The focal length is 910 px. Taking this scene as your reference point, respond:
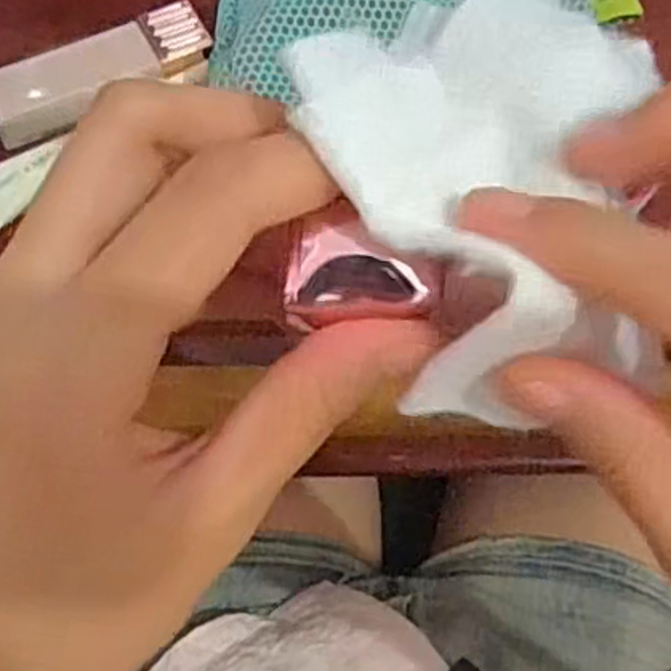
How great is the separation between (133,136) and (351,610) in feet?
1.115

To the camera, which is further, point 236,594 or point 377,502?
point 377,502

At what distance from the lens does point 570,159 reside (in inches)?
6.35

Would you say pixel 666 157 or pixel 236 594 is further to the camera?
pixel 236 594

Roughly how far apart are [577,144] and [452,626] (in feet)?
1.185

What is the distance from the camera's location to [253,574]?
1.603 feet

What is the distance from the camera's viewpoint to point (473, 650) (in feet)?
1.504

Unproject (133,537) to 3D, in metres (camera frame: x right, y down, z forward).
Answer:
(-0.035, 0.035, 0.159)

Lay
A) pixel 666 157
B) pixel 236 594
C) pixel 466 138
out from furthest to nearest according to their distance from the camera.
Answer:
pixel 236 594, pixel 466 138, pixel 666 157

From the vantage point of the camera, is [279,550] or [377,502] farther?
[377,502]

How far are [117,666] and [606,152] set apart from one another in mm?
130

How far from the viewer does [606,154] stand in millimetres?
158

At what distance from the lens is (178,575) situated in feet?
0.545

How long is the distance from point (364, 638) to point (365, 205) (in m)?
0.330

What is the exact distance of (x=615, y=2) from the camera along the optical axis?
331 mm

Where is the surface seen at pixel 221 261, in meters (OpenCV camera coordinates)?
(-0.019, -0.012, 0.153)

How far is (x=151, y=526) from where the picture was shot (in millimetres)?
159

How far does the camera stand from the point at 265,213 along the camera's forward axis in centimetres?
15.5

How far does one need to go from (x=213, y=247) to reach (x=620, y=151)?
0.071 meters

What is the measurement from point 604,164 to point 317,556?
1.253ft

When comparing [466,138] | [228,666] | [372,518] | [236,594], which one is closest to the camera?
[466,138]

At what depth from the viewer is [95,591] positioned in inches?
6.34

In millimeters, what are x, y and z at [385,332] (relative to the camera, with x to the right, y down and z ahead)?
(9, -1, 165)
